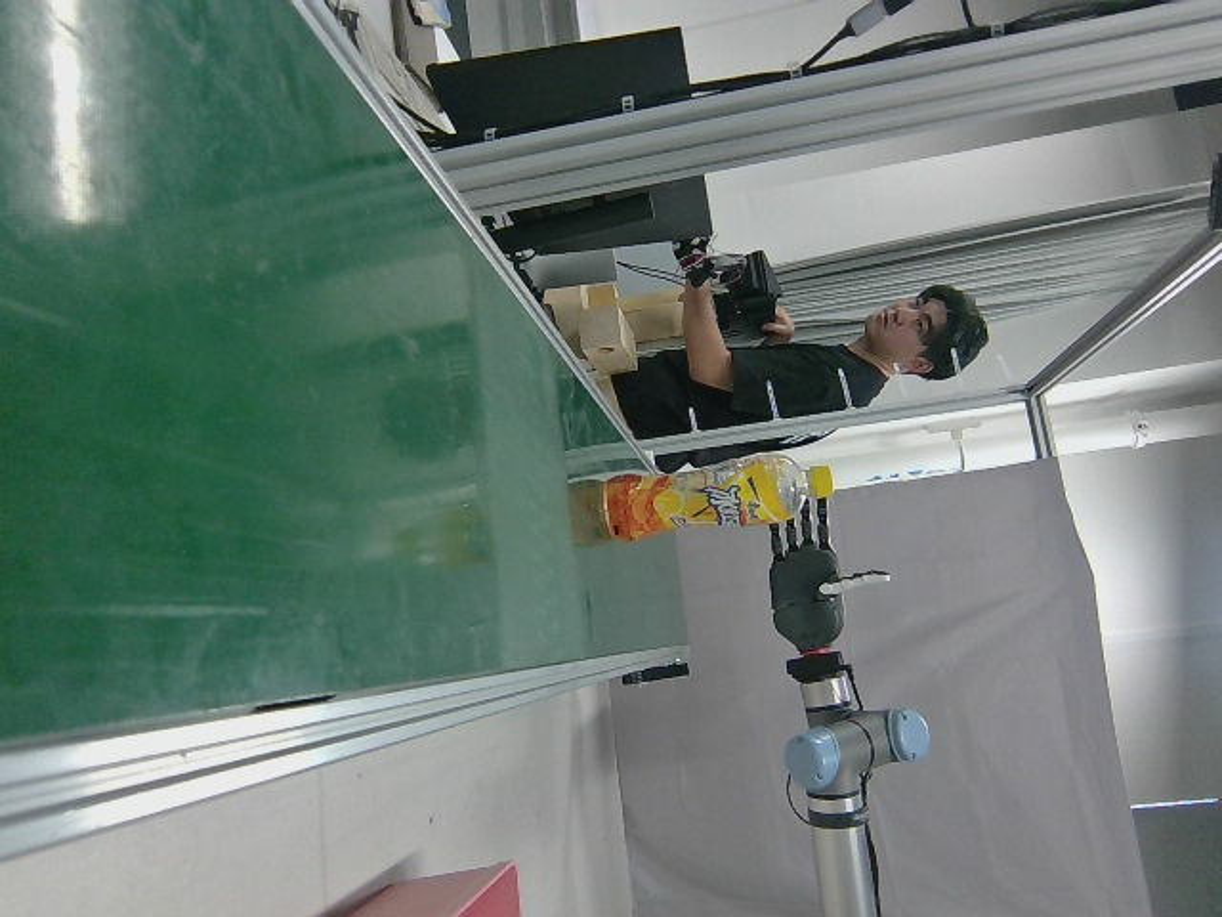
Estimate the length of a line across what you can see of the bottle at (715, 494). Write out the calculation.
Physical span ≈ 6.0 cm
Edges: (712, 467), (719, 524)
Span in pixels = √((719 - 712)² + (524 - 467)²) = 57 px
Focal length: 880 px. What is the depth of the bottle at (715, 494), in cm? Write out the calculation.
Depth = focal length × physical span / span in pixels = 880 × 6.0 / 57 = 92.6 cm
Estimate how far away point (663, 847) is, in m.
1.677
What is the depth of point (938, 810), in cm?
159.3
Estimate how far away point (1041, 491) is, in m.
1.667
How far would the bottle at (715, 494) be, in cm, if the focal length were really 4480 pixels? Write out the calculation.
Depth = focal length × physical span / span in pixels = 4480 × 6.0 / 57 = 471.6 cm
